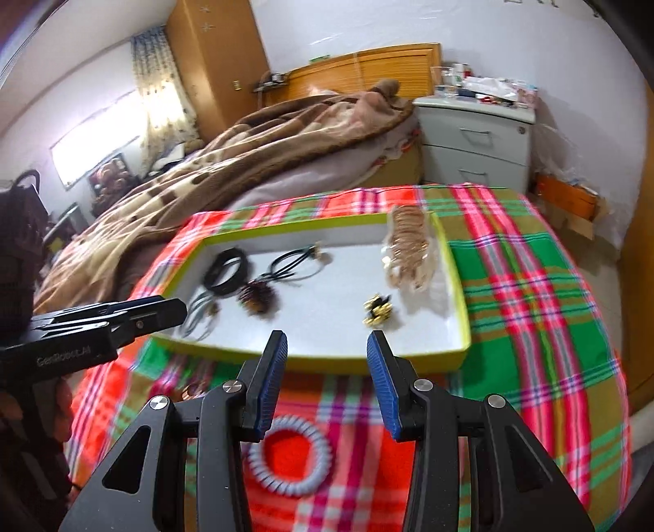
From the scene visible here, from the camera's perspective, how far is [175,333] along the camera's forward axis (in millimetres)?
223

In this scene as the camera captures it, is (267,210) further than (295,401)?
Yes

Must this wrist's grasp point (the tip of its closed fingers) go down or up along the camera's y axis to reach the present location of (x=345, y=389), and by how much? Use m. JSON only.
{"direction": "down", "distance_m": 0.040}

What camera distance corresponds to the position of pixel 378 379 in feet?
0.302

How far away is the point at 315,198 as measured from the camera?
1.174ft

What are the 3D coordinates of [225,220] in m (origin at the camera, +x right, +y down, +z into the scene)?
(-0.156, -0.085, 0.369)

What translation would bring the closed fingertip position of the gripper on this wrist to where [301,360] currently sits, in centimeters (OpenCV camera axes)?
(-1.6, 1.7, 2.2)

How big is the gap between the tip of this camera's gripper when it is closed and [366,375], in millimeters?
52

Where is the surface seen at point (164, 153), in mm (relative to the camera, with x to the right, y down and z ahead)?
(-1560, -1185, 1876)

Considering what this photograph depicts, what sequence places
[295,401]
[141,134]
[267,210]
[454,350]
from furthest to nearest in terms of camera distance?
[141,134] → [267,210] → [295,401] → [454,350]

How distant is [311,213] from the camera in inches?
12.56

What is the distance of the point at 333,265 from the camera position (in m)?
0.244

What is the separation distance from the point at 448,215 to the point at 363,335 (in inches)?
7.22

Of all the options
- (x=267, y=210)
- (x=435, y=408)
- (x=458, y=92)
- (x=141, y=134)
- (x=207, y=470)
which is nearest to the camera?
(x=207, y=470)

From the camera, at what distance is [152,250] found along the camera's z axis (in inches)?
17.57

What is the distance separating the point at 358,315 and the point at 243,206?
42.1 centimetres

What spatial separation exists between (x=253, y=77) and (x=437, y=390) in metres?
2.228

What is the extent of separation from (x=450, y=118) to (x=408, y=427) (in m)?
0.831

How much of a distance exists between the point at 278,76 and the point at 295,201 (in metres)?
1.702

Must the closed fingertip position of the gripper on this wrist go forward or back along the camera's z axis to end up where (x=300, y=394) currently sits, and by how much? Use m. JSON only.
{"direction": "forward", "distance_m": 0.031}

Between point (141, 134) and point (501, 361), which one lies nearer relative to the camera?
point (501, 361)

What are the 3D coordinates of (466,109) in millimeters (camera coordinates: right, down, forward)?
(417, -487, 534)

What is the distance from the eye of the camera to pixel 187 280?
0.264 m

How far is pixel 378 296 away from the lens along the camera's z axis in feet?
0.617

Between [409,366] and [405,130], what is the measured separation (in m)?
0.876

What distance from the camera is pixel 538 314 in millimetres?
147

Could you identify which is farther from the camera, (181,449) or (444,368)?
(444,368)
